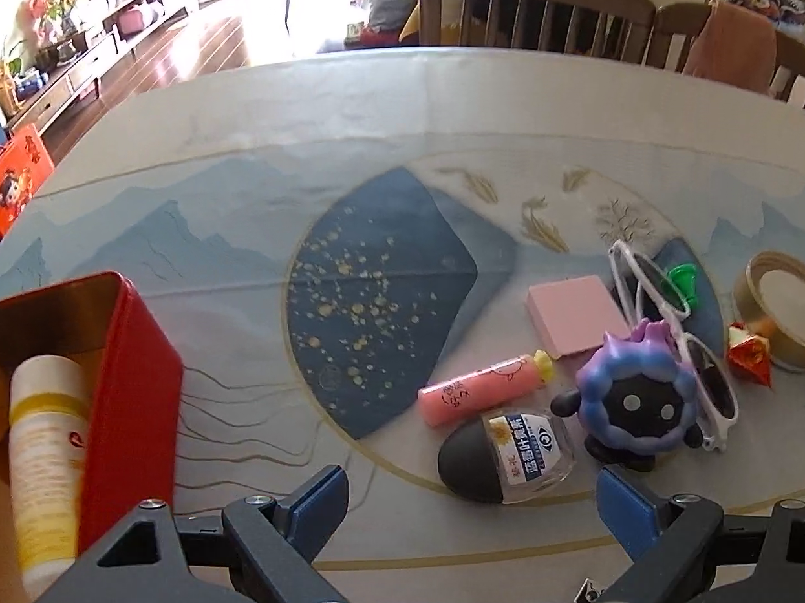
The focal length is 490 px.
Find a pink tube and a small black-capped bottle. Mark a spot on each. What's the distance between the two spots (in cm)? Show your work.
Pink tube: at (482, 389), depth ≈ 20.3 cm
Small black-capped bottle: at (508, 457), depth ≈ 18.5 cm
Offset in the image plane ≈ 2.7 cm
Depth offset = 20.3 - 18.5 = 1.8 cm
Straight-line distance = √(offset in the image plane² + depth offset²) = √(2.7² + 1.8²) = 3.2 cm
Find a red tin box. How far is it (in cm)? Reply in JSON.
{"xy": [136, 392], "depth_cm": 16.2}
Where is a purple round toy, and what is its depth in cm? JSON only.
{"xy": [634, 405], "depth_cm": 17.4}
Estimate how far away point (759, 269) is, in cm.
25.2
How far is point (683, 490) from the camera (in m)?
0.198
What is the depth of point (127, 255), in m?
0.255
